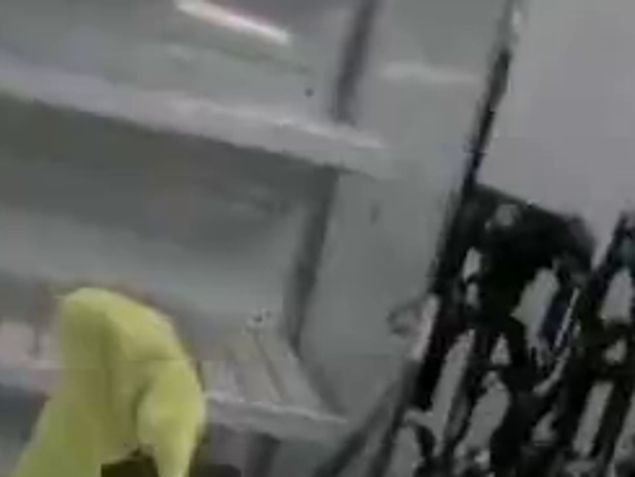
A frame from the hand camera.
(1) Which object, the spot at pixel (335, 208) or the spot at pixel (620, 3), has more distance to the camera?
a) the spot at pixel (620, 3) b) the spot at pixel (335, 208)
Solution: a
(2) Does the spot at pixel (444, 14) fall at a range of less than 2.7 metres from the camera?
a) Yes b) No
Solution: a
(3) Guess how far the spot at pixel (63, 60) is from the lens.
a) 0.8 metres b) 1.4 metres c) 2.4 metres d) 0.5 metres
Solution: b
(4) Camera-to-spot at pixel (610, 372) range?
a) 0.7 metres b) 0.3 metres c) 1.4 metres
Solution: c
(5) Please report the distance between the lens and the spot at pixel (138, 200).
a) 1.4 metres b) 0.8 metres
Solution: a
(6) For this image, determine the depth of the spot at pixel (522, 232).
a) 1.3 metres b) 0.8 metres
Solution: a
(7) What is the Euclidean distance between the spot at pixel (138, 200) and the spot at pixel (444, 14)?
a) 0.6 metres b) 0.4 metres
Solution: a
